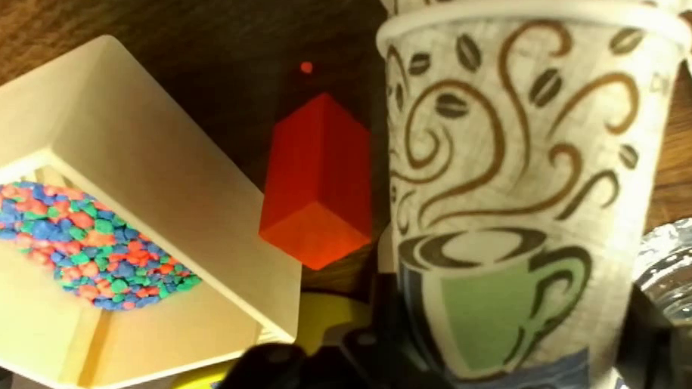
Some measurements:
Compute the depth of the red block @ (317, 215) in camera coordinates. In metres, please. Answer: 0.180
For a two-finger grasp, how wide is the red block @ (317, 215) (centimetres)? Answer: 3.7
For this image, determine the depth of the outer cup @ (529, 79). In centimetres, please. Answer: 11.2
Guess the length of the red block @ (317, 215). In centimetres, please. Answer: 6.6
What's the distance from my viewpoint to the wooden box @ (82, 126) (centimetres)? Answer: 16.8
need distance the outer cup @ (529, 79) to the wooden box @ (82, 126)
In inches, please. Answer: 5.3
